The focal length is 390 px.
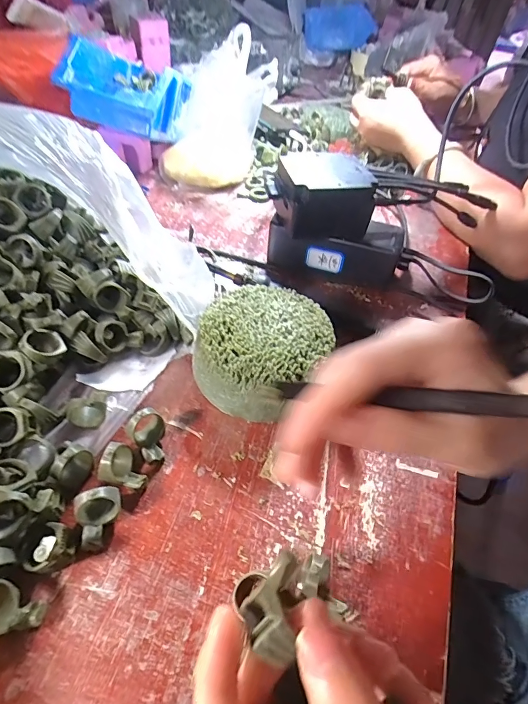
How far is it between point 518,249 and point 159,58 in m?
0.711

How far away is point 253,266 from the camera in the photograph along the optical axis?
0.414 metres

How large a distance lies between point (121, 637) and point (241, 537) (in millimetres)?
76

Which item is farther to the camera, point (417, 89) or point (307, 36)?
point (307, 36)

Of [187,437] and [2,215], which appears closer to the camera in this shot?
[187,437]

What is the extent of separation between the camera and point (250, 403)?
274 mm

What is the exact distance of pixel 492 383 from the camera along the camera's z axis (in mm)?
154

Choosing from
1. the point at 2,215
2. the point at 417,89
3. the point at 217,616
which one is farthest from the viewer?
the point at 417,89

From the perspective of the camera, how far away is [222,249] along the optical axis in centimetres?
43.4

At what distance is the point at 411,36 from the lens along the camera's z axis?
0.822 m

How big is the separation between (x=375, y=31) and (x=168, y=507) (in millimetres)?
1110

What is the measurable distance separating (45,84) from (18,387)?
432 millimetres

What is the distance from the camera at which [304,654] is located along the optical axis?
121 millimetres

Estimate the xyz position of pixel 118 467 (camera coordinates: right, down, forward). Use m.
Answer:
(-0.092, 0.073, 0.247)

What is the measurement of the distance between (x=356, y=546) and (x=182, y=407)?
0.492ft

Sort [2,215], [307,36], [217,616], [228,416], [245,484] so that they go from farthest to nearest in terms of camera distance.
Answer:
[307,36] → [2,215] → [228,416] → [245,484] → [217,616]

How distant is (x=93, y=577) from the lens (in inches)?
8.42

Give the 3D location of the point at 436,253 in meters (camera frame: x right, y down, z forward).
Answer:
(0.204, -0.117, 0.460)

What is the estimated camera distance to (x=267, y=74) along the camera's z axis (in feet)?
1.611

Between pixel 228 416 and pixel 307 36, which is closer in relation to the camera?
pixel 228 416

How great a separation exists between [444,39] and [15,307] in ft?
3.744

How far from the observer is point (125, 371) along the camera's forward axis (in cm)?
31.0

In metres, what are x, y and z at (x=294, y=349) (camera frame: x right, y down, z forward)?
(0.022, -0.002, 0.275)
